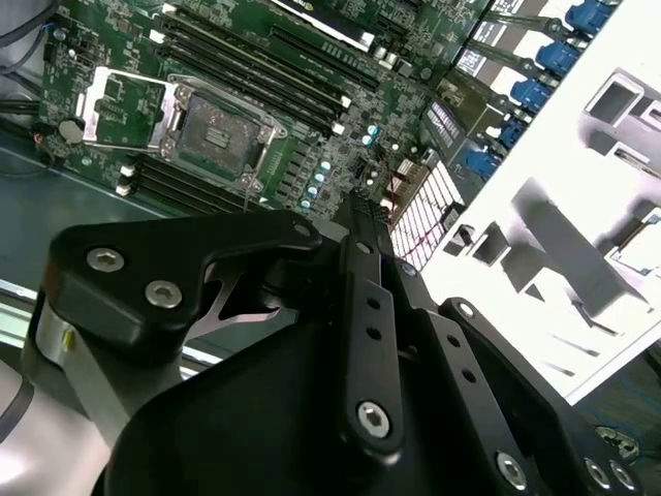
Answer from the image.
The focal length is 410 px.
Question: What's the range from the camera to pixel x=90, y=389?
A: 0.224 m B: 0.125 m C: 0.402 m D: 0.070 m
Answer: D: 0.070 m

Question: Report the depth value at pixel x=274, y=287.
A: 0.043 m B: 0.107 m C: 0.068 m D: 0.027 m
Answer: B: 0.107 m

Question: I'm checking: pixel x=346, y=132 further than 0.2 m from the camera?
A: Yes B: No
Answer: A: Yes

